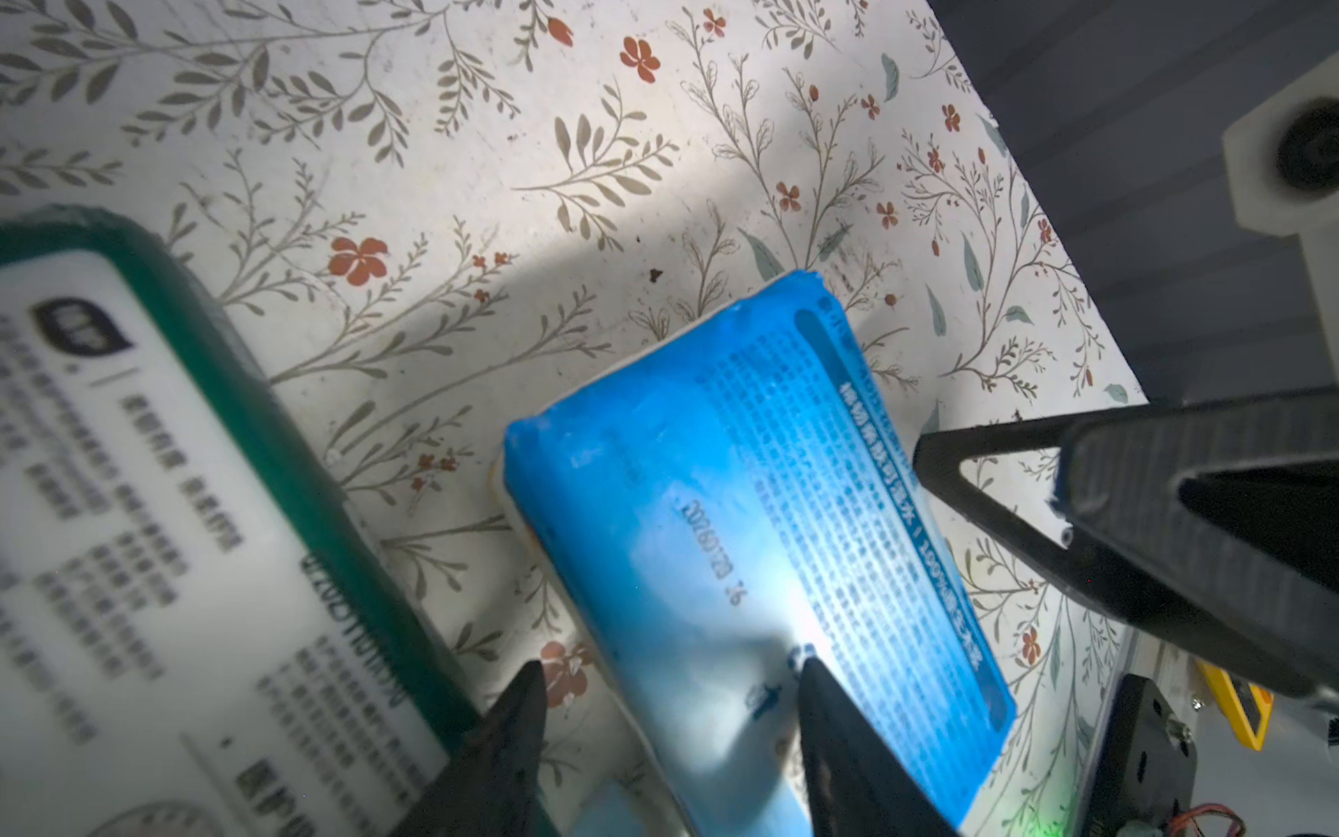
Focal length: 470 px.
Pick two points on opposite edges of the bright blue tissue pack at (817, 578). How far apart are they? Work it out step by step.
Actual size ≈ 8.0 cm
Edge pixels: (611, 686), (931, 519)
Size in the image = √((931 - 611)² + (686 - 519)²) = 361 px
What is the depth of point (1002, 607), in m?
0.231
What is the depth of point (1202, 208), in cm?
28.7
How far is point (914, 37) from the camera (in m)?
0.264
